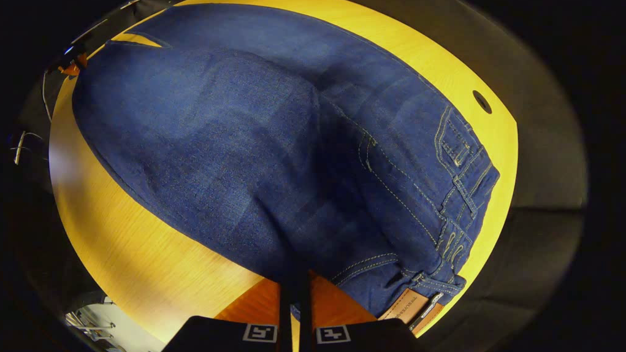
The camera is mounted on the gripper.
Compute the depth of the point at (157, 311) in camera coordinates. Use inches. Tell me briefly.
Answer: It's roughly 3.9 in from the lens.
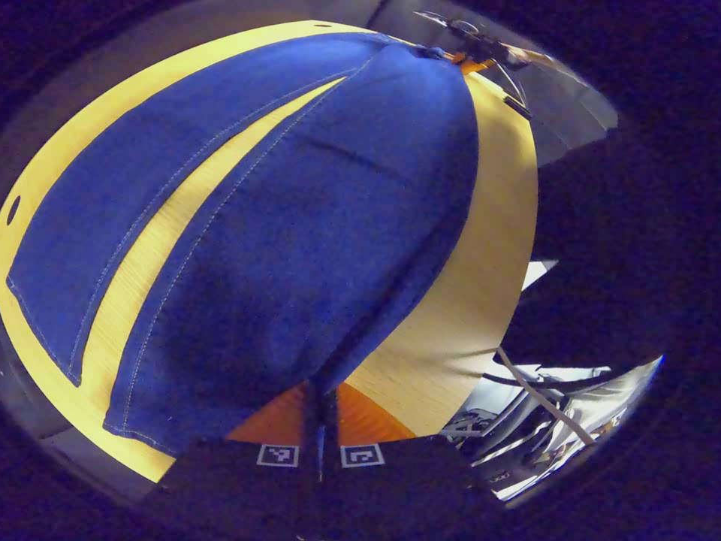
Compute the depth of the point at (168, 161) in camera coordinates. Use inches. Tell me briefly.
Answer: It's roughly 4.8 in from the lens.
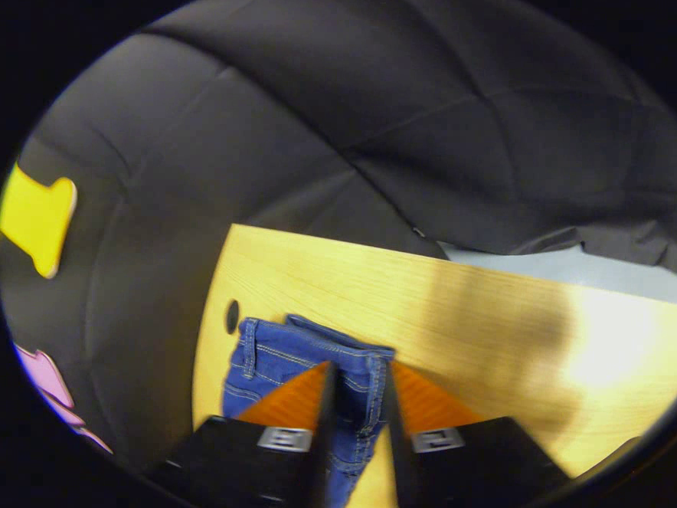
Compute the depth of the point at (472, 342) in camera coordinates. Use inches. Tell me briefly.
Answer: It's roughly 4.0 in from the lens.
